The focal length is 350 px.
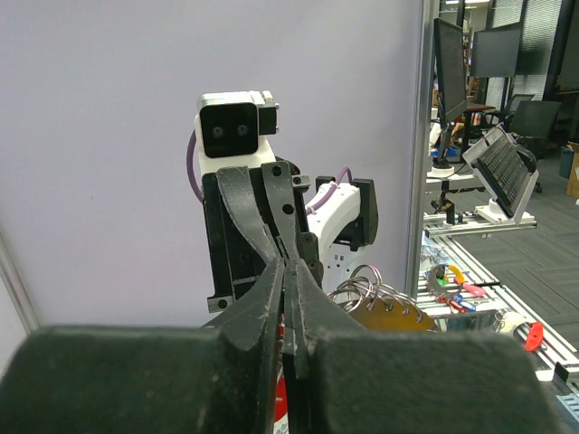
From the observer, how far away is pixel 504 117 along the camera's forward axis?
16.506 ft

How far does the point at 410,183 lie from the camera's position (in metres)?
0.84

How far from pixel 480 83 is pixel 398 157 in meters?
5.74

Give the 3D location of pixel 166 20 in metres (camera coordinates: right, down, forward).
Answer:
(-0.249, -0.399, 0.689)

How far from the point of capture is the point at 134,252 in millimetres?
887

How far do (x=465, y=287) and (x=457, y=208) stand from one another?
55.5cm

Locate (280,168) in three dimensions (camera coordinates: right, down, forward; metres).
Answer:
(-0.007, -0.037, 0.242)

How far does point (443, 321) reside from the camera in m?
0.91

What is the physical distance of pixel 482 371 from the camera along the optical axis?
31 millimetres

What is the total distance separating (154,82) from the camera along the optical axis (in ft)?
2.40

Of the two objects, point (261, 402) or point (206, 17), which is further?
point (206, 17)

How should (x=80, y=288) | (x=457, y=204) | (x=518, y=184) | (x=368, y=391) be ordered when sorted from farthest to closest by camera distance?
(x=457, y=204) > (x=80, y=288) > (x=518, y=184) > (x=368, y=391)

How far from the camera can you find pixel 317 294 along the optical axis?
100 millimetres

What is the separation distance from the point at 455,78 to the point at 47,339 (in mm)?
925

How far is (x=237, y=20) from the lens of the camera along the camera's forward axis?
693 mm

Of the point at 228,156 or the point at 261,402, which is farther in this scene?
the point at 228,156

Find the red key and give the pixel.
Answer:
(281, 394)

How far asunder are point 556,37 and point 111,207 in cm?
526.8
